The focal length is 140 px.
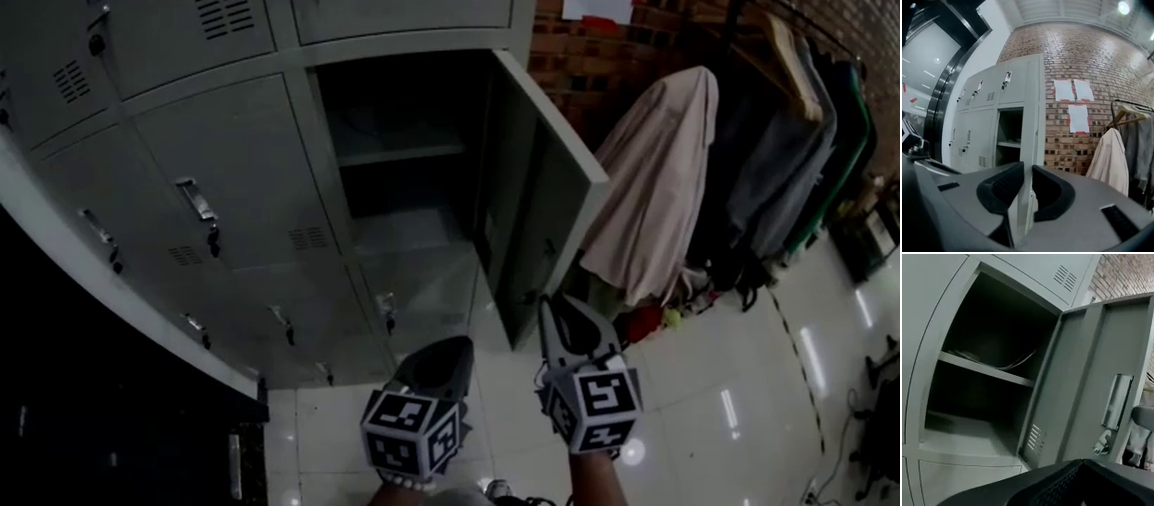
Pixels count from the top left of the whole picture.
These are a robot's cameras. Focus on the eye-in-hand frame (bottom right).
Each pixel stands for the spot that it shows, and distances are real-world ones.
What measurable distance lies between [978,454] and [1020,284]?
0.41 m

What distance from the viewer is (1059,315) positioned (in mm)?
374

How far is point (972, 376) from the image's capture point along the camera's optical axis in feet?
2.17

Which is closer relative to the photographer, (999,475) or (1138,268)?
(999,475)

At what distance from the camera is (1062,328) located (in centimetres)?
36.5

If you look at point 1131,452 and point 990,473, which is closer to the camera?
point 990,473

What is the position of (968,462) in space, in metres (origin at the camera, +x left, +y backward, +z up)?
(0.155, -0.318, -0.187)

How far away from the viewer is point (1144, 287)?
3.673 feet

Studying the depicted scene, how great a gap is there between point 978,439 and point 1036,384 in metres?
0.23

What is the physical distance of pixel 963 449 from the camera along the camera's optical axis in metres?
0.33

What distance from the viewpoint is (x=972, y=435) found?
425 millimetres

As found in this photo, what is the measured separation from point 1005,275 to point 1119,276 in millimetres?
1297

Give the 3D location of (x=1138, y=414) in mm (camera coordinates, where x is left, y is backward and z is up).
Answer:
(-110, -108, -37)

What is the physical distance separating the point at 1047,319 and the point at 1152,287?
2053 mm

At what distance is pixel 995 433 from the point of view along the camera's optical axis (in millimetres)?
486

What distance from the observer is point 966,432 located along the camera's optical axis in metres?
0.43

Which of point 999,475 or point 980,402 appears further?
point 980,402
